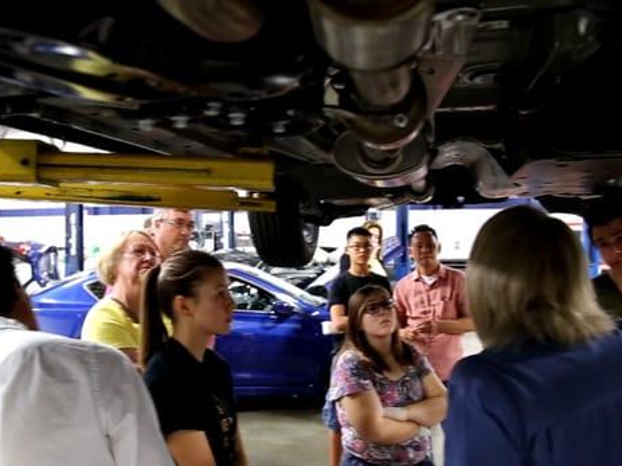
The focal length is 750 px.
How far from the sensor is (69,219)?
36.4 ft

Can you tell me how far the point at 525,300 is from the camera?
49.3 inches

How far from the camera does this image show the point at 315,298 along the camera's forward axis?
17.9ft

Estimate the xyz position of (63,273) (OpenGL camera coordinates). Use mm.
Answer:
(-3848, -628, -11500)

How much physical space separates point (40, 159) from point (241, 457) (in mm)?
859

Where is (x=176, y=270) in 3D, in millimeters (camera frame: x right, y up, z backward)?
(-324, -91, -1793)

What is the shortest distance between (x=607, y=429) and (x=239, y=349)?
3.96 metres

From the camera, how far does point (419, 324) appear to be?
3.47 m

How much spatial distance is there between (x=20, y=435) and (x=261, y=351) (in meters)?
3.92

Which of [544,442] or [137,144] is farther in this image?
[137,144]

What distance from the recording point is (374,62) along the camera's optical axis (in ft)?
2.53

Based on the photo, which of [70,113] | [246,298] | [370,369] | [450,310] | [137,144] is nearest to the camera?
[70,113]

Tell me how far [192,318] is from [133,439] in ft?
1.71

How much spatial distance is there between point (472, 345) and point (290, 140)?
4180 millimetres

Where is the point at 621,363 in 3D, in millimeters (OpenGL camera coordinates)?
(513, -216, -1264)

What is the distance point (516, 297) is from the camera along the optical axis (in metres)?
1.26

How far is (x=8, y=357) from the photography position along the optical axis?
115 centimetres

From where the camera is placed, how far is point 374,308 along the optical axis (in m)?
2.58

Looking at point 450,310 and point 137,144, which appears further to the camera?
point 450,310

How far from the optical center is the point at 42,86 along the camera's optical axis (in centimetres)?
80

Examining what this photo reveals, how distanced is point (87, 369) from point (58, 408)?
0.08m

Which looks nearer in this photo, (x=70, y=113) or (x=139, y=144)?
(x=70, y=113)

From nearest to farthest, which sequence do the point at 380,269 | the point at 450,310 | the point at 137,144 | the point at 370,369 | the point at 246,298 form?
the point at 137,144 < the point at 370,369 < the point at 450,310 < the point at 380,269 < the point at 246,298
